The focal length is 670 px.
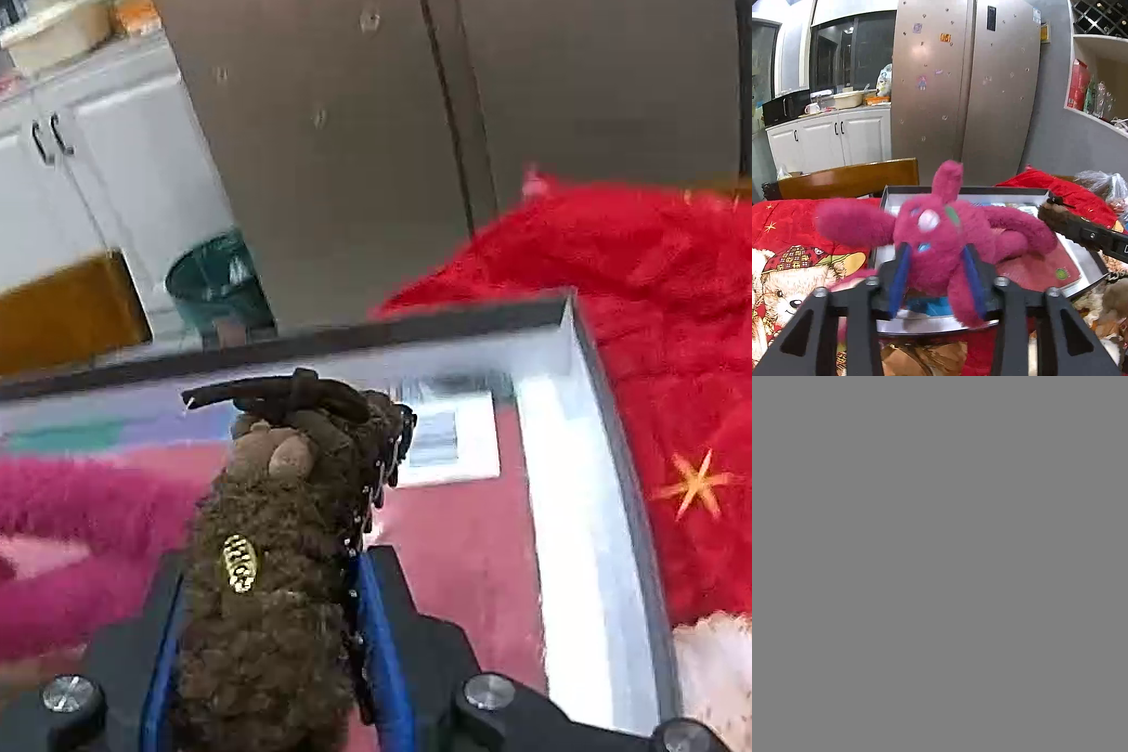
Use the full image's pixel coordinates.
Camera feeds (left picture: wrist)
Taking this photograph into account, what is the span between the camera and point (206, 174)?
1.47 m

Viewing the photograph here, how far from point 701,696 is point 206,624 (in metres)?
0.15

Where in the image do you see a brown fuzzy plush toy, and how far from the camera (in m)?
(287, 569), 0.100 m

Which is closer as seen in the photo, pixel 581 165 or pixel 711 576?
pixel 711 576

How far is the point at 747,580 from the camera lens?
18.3 cm

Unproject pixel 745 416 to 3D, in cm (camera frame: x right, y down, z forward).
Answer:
(14.4, 1.4, 22.8)

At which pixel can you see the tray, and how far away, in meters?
[601,515], 0.204 meters

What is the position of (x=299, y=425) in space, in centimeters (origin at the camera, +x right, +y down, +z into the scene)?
(-1.6, 1.0, 14.0)

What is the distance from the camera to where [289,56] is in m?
0.93

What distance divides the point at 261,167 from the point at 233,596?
3.433 ft

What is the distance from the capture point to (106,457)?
0.28 metres

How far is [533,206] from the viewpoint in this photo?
1.011ft

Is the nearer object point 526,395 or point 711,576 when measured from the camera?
point 711,576

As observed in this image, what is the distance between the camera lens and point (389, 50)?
0.92 metres

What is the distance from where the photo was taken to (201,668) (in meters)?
0.08

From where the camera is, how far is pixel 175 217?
1549mm

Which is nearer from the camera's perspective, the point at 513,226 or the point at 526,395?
the point at 526,395

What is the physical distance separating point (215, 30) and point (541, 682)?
0.99 metres

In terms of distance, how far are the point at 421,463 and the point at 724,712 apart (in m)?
0.14
